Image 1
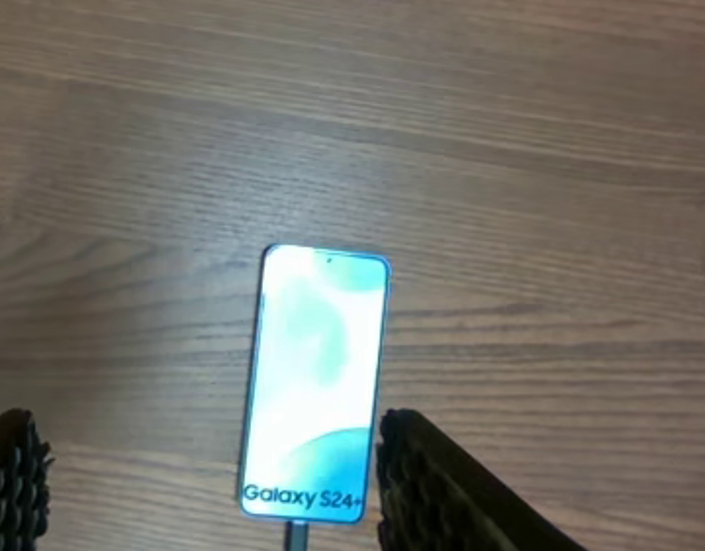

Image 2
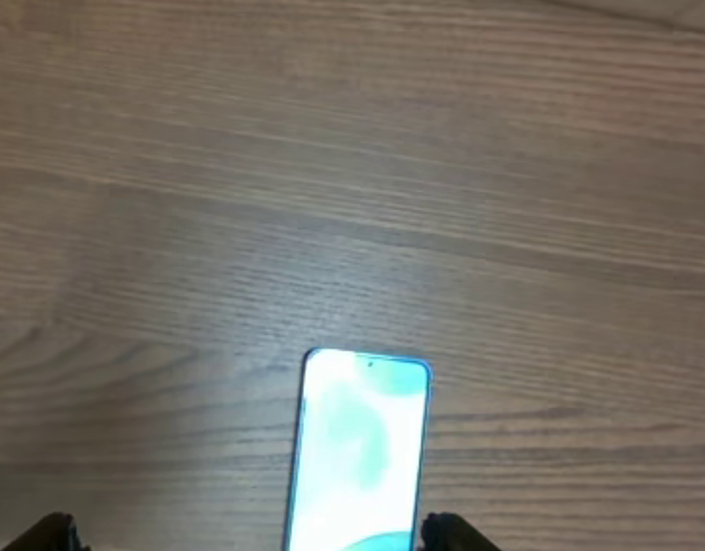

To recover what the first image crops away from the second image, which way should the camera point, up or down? Up
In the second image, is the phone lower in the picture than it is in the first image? Yes
